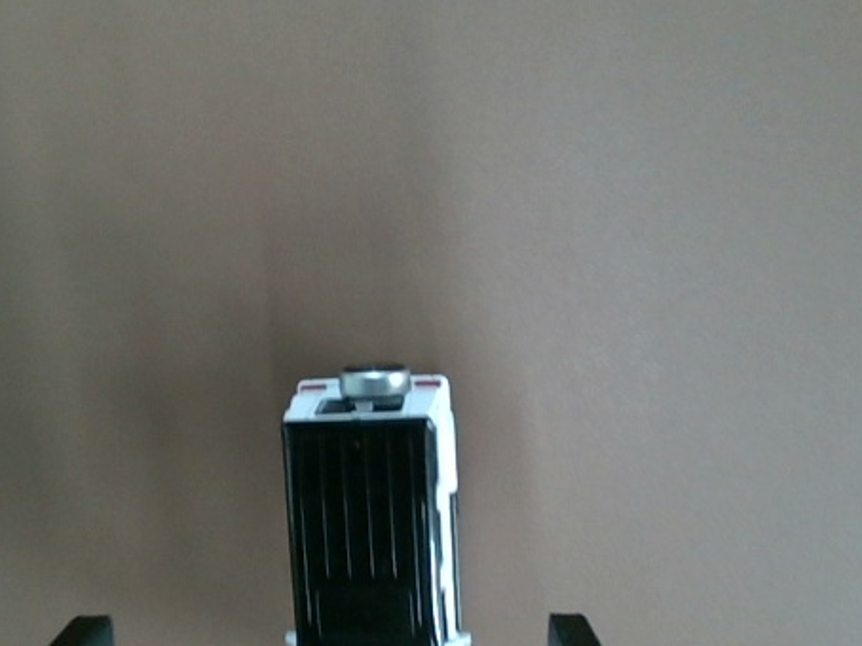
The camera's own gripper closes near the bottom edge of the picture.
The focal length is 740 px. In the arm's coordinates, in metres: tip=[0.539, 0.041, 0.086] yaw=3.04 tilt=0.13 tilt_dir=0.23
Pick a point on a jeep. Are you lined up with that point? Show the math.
Jeep: at (369, 531)
Going straight down, the gripper lands at: (358, 556)
Offset right in the picture ~ 0.003 m
Offset up in the picture ~ 0.007 m
Picture right, in the arm's axes = (cos(yaw), sin(yaw)) = (cos(3.04), sin(3.04)) = (-0.995, 0.101)
Picture up, in the arm's axes = (-sin(yaw), cos(yaw)) = (-0.101, -0.995)
Move = offset right * picture right + offset up * picture up = 0.003 * (-0.995, 0.101) + 0.007 * (-0.101, -0.995) = (-0.004, -0.007) m
Target = tip + move = (0.539, 0.041) + (-0.004, -0.007) = (0.535, 0.034) m
Distance to move = sqrt((-0.004)**2 + (-0.007)**2) = 0.008 m
Lined up (within 0.02 m)? 0.008 < 0.02, so yes
